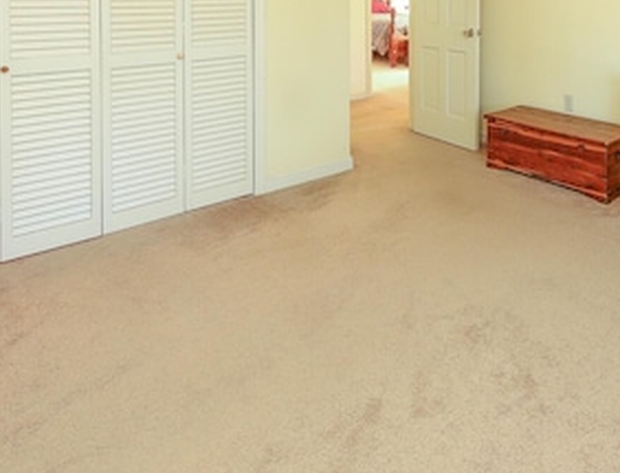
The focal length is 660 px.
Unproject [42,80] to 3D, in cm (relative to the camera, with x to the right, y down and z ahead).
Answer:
(-127, -79, 354)

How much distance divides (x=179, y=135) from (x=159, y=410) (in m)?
2.10

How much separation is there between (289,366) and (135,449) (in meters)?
0.55

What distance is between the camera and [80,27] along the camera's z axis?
11.7 ft

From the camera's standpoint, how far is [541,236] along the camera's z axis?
11.1 ft

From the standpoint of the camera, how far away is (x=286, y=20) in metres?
4.21

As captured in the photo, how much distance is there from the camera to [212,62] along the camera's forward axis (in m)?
4.04

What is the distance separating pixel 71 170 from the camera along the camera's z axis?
3.75 metres

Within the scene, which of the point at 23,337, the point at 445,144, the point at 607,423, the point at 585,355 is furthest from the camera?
the point at 445,144

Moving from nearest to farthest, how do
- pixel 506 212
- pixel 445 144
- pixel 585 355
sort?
pixel 585 355 < pixel 506 212 < pixel 445 144

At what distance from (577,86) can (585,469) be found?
321cm

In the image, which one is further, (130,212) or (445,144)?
(445,144)

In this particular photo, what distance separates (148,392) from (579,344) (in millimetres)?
1492

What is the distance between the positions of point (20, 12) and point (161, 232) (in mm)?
1288

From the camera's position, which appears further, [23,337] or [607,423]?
[23,337]

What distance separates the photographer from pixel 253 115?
428 centimetres

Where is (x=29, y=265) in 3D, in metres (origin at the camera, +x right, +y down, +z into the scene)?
(-1.28, 0.10, 3.61)

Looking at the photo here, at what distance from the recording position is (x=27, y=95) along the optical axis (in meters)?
3.51

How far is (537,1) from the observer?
14.5 feet

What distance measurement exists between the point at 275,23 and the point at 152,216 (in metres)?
1.38

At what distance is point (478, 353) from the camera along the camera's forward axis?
93.9 inches

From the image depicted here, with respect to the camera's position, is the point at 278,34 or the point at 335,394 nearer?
the point at 335,394

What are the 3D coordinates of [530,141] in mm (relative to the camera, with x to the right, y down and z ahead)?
(1513, -638, 4261)
